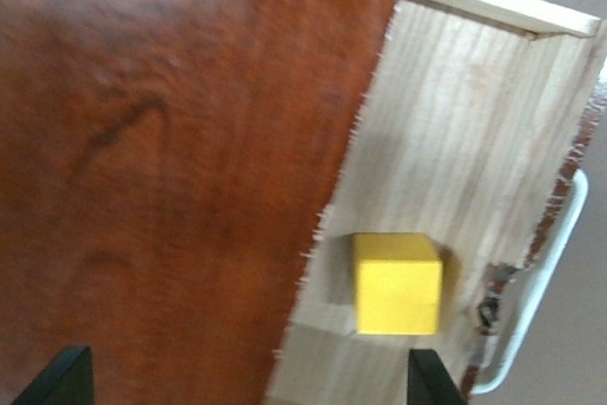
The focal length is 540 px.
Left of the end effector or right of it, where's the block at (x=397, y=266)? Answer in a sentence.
It's right for the block at (x=397, y=266).
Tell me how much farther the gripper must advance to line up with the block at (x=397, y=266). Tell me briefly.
Roughly 158mm ahead of the tips.
